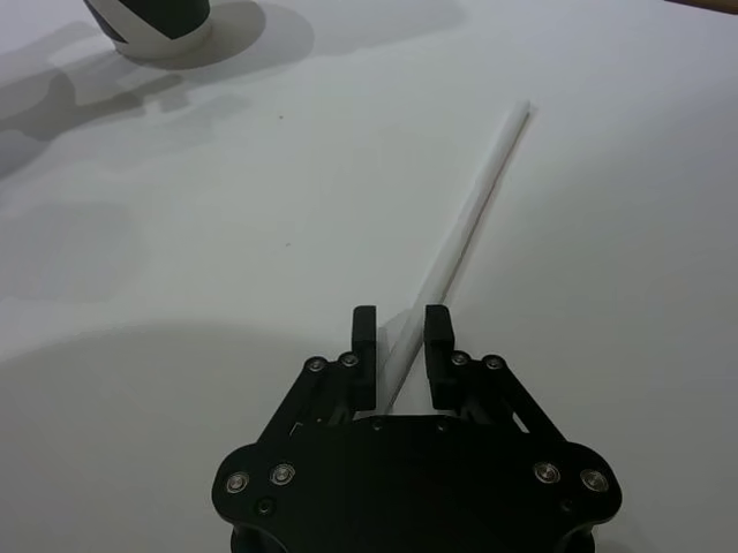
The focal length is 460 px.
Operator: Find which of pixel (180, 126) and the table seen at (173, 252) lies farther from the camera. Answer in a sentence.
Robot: The more distant is pixel (180, 126).
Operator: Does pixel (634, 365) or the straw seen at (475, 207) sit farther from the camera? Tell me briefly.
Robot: The straw seen at (475, 207).
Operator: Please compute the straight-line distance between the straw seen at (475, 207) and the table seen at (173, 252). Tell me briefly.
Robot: Around 14.5 cm.
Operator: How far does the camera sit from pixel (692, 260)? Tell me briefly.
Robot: 21.1 cm, roughly.
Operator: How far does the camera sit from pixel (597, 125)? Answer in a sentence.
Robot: It's 26.1 cm away.
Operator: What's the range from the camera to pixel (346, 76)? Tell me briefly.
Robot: Around 27.9 cm.
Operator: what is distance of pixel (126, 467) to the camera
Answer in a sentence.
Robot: Pixel (126, 467) sits about 15.7 cm away.
